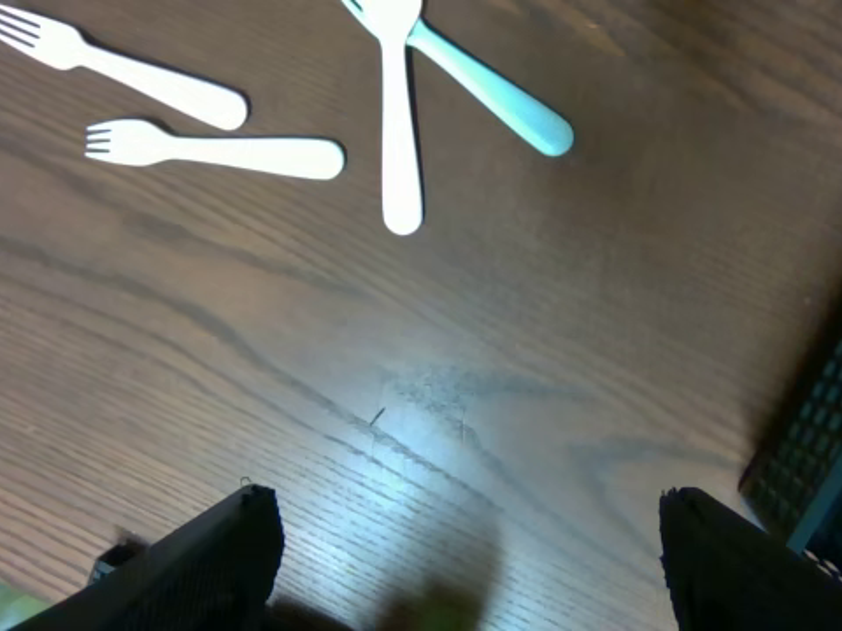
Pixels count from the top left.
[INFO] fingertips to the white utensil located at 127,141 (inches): 13.6
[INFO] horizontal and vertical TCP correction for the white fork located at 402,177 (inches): left by 1.4 and up by 0.0
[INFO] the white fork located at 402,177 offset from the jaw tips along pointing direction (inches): 10.1
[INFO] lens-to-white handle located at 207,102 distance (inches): 13.1
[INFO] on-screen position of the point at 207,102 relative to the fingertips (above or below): above
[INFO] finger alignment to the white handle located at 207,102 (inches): left by 5.9 and up by 1.5
